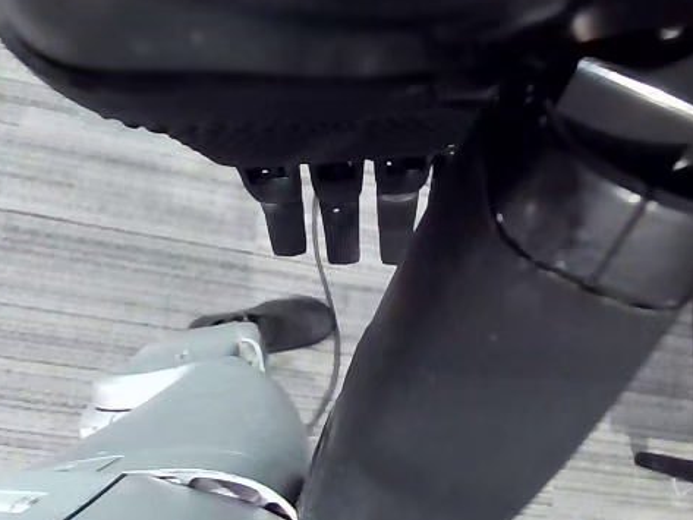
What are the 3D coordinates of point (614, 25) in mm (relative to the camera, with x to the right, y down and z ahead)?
(29, -26, 46)

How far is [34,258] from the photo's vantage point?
621 millimetres

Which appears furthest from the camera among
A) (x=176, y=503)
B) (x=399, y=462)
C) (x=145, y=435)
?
(x=145, y=435)

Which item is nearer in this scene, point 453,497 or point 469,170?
point 469,170

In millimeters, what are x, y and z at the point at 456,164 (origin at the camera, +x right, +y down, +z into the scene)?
(16, -14, 63)

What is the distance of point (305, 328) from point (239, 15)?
604 millimetres

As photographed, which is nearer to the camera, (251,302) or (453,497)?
(453,497)

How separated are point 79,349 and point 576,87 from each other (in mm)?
687

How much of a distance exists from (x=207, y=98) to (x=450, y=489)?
2.99 inches

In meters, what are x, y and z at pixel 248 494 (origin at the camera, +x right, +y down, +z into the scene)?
(-0.034, 0.082, 0.156)

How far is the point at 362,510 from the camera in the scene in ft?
0.292

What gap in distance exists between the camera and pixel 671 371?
0.720 metres

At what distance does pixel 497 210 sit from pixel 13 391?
0.711 metres

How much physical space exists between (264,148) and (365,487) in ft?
0.220

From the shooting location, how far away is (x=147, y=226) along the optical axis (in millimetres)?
648

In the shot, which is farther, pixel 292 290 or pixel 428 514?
pixel 292 290

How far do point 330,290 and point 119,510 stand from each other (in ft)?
1.772

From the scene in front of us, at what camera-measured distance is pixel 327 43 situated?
0.169 ft

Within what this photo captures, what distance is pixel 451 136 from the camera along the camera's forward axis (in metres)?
0.071

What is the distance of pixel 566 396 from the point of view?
2.49 inches

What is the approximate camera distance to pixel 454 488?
0.078m

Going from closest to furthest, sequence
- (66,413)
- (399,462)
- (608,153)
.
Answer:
(608,153)
(399,462)
(66,413)

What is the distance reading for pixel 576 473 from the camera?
67.1 cm
